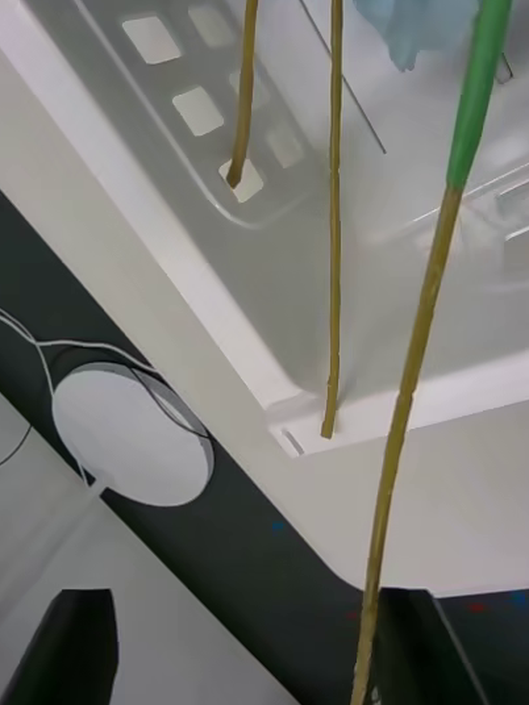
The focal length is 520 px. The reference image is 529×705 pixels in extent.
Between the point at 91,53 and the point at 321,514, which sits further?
the point at 321,514

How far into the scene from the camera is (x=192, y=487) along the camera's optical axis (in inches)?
60.51

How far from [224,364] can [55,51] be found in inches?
8.23

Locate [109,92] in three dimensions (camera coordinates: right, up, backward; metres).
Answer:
(-0.043, 0.072, -0.140)

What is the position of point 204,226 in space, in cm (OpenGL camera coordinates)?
(-1.8, 3.8, -15.4)

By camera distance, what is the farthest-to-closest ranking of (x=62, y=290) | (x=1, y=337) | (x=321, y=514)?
(x=1, y=337) → (x=62, y=290) → (x=321, y=514)

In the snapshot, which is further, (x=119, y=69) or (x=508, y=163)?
(x=508, y=163)

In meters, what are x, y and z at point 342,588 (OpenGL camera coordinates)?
(0.253, -0.766, -1.678)

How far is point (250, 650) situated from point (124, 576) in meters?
0.721

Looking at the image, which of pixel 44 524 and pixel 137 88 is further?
pixel 44 524

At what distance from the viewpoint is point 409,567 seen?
1.214 feet

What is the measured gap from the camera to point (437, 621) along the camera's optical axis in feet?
0.360

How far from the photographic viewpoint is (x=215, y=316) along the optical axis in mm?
160

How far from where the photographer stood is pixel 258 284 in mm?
165

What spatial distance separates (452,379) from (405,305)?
0.045 meters

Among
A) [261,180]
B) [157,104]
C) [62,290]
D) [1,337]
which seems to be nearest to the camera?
[157,104]

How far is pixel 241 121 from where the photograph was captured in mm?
172

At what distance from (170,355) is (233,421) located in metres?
0.061

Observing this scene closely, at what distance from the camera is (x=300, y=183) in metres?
0.205

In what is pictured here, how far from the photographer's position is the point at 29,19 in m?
0.129

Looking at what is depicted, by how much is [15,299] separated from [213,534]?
989 millimetres

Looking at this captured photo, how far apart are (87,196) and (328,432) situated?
0.686ft

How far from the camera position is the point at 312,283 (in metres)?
0.188
